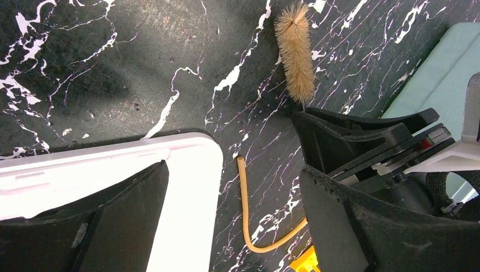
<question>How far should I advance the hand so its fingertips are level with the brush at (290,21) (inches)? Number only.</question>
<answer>4.8</answer>
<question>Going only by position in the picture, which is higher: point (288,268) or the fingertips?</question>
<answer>the fingertips</answer>
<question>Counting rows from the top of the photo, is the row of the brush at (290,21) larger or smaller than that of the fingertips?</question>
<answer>smaller</answer>
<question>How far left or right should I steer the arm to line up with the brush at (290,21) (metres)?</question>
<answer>0.048 to the right</answer>
